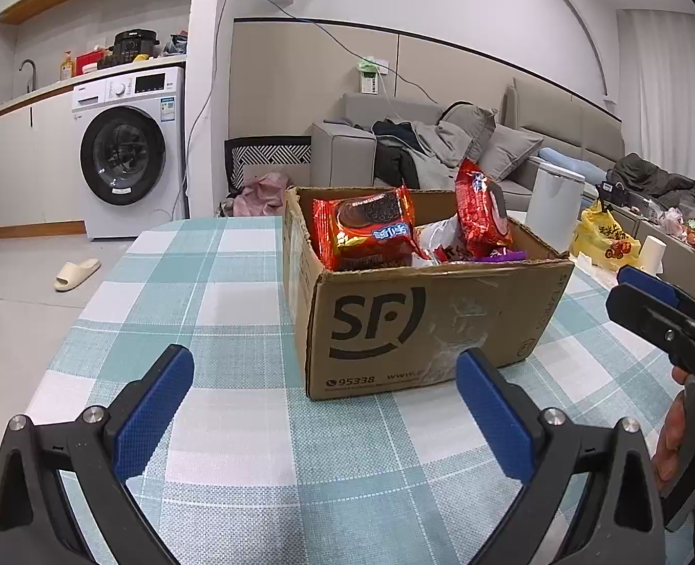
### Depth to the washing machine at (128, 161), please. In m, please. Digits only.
1.25

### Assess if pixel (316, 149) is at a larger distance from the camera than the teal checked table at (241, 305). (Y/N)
Y

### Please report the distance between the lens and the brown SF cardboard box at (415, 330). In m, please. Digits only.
0.18

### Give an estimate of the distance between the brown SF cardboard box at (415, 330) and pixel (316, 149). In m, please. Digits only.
1.61

